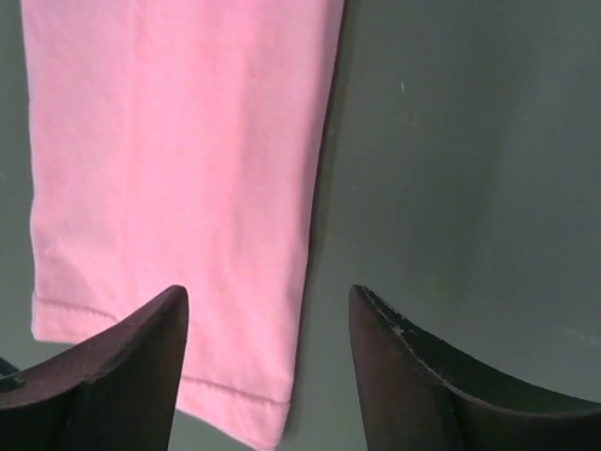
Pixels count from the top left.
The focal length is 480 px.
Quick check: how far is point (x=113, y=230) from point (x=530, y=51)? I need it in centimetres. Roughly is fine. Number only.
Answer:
23
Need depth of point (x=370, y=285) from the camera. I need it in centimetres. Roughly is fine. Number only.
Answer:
21
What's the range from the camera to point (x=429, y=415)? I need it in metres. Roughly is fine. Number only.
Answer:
0.08
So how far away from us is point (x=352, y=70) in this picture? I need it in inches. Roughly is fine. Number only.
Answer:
8
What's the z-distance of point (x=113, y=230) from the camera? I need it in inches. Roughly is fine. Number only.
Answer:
11
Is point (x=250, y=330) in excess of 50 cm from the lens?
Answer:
no
